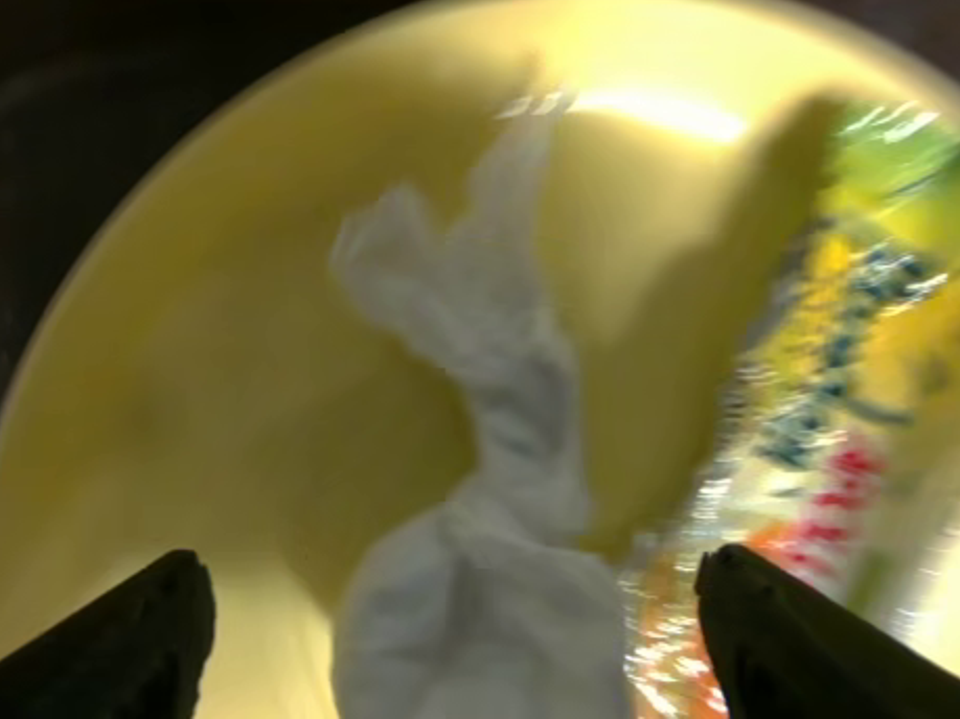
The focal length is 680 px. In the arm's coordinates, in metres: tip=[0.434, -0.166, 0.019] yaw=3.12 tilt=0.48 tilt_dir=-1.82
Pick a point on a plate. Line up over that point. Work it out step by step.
Plate: at (229, 427)
Where the gripper would land: (443, 581)
Error right in the image ≈ -0.033 m
Error up in the image ≈ 0.020 m
Image right, in the arm's axes = (cos(yaw), sin(yaw)) = (cos(3.12), sin(3.12)) = (-1.000, 0.022)
Image up, in the arm's axes = (-sin(yaw), cos(yaw)) = (-0.022, -1.000)
Move = error right × image right + error up × image up = -0.033 × (-1.000, 0.022) + 0.020 × (-0.022, -1.000) = (0.033, -0.021) m
Goal = tip + move = (0.434, -0.166) + (0.033, -0.021) = (0.467, -0.187) m
Distance to move = √(0.033² + (-0.021)²) = 0.039 m
Lined up before the move (within 0.02 m)? 0.039 ≥ 0.02, so no
